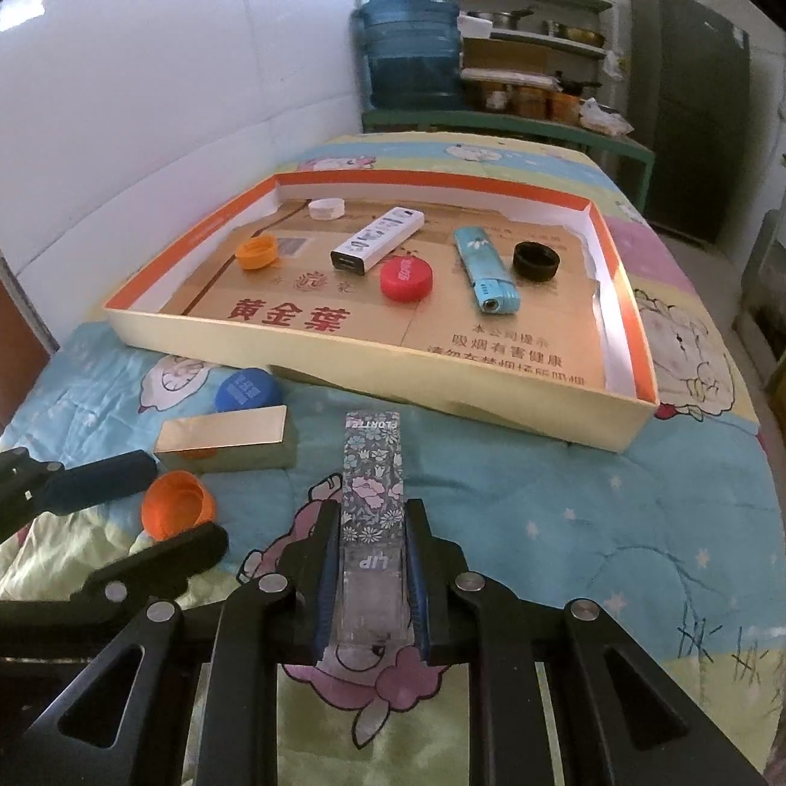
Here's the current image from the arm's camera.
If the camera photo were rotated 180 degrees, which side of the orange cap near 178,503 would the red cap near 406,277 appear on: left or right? left
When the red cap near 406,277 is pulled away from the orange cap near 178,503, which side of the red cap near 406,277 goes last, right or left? left
